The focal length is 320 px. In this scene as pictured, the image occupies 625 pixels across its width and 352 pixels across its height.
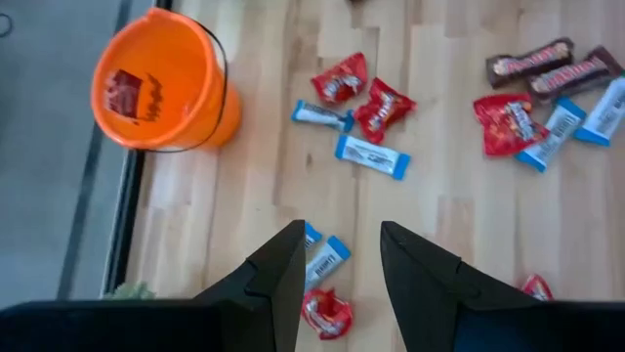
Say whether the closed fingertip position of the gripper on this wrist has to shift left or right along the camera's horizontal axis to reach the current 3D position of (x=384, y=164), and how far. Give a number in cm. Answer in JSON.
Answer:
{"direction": "right", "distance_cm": 7.9}

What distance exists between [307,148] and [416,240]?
36.7cm

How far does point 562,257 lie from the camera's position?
355mm

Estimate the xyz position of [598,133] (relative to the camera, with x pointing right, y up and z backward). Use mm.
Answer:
(322, 52, -356)

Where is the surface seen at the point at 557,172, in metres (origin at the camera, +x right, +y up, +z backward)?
(0.285, 0.008, -0.368)

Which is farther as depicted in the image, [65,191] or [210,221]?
[65,191]

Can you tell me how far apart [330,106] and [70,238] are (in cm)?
174.0

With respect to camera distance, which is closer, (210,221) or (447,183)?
(447,183)

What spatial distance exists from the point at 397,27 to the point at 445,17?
0.211ft

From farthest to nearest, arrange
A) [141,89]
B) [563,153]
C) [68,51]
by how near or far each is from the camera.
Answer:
1. [68,51]
2. [141,89]
3. [563,153]

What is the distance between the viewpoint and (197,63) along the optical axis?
443mm

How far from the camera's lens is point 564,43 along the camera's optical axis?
14.56 inches

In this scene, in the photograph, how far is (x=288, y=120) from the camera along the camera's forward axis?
0.46m

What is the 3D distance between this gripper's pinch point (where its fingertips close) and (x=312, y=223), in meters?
0.32

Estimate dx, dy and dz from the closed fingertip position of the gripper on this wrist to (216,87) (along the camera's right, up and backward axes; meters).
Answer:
(-0.122, 0.123, -0.249)

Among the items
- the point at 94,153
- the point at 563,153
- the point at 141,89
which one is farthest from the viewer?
the point at 94,153

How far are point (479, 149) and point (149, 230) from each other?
486 millimetres

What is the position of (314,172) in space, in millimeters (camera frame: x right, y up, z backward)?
(-1, 9, -440)

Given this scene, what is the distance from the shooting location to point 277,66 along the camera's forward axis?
1.573ft

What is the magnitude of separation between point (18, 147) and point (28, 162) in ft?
0.43

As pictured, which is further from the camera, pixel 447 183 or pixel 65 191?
pixel 65 191

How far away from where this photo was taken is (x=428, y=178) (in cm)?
40.3

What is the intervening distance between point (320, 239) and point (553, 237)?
27.4cm

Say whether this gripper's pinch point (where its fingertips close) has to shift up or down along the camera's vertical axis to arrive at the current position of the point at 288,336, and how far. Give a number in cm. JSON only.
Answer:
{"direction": "down", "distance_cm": 1.8}

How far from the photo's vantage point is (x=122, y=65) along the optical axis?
0.41 metres

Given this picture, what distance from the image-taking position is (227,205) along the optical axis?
18.28 inches

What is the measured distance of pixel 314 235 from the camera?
1.379 feet
